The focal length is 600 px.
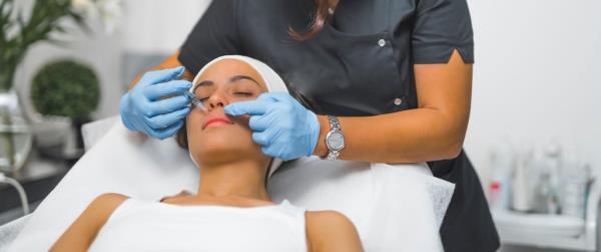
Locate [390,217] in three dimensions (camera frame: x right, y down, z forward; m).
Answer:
(0.17, 0.17, 1.11)

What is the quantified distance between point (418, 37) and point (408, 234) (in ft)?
1.21

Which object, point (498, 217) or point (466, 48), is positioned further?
point (498, 217)

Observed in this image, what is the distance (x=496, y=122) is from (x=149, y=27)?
4.99 ft

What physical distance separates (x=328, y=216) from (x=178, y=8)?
1814 millimetres

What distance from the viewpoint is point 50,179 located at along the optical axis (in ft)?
5.40

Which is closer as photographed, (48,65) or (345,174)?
(345,174)

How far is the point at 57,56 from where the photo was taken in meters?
2.42

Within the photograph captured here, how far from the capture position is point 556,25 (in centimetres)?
215

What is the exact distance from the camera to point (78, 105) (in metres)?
2.05

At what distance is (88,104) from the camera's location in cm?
209

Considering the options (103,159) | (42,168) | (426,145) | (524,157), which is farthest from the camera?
(524,157)

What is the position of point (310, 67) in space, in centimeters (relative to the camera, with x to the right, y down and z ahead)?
(2, -12, 123)

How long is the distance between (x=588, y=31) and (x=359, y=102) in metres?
1.33

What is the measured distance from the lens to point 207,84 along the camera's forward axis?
116 centimetres

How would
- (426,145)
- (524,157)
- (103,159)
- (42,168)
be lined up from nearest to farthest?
1. (426,145)
2. (103,159)
3. (42,168)
4. (524,157)

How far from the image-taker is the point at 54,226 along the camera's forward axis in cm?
116

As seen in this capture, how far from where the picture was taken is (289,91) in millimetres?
1261

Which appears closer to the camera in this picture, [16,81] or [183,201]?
[183,201]

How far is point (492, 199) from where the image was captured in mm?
2227

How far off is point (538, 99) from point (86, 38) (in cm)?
186

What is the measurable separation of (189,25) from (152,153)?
53.9 inches

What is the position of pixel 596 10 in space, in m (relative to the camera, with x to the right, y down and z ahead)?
(1.05, -0.41, 2.11)
